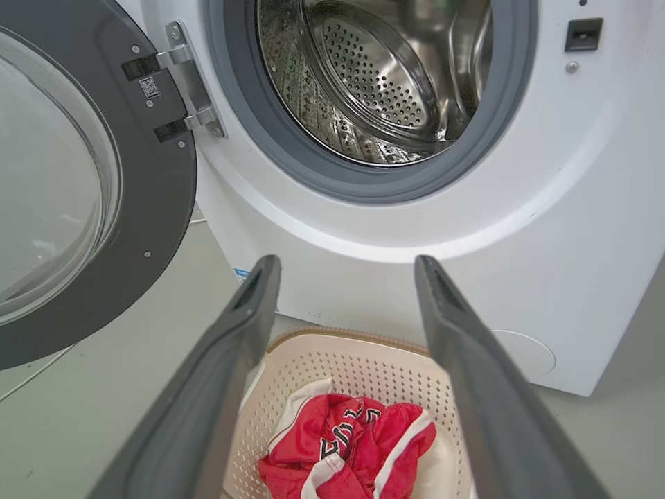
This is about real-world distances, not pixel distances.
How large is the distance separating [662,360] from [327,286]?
1.780 ft

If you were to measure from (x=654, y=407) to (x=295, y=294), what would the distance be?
57.2 cm

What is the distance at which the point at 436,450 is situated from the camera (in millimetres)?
457

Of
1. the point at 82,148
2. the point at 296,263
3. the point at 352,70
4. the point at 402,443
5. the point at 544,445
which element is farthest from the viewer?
the point at 352,70

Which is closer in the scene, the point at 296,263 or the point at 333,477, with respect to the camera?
the point at 333,477

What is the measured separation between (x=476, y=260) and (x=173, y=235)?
394mm

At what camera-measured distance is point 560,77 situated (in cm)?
26.6

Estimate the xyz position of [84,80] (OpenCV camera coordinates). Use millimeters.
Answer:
(-256, -174, 349)

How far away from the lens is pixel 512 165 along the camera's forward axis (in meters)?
0.328

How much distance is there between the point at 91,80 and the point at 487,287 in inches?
19.55

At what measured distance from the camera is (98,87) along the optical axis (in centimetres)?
35.8

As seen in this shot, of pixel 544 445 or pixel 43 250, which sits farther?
pixel 43 250

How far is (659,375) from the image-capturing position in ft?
1.623

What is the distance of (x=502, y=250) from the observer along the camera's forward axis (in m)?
0.370

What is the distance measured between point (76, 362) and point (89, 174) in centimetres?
62.8

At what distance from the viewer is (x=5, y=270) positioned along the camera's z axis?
0.376m

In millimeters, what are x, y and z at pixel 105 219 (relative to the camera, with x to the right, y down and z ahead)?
(-268, -36, 406)

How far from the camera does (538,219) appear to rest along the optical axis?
1.081 ft

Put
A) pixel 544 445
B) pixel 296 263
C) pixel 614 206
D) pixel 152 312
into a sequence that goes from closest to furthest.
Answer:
pixel 544 445
pixel 614 206
pixel 296 263
pixel 152 312

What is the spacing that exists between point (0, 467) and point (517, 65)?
1.011m

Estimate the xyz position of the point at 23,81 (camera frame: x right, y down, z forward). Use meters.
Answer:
(-0.288, -0.157, 0.312)

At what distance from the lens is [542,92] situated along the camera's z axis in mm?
279

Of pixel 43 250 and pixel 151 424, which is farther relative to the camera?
pixel 43 250
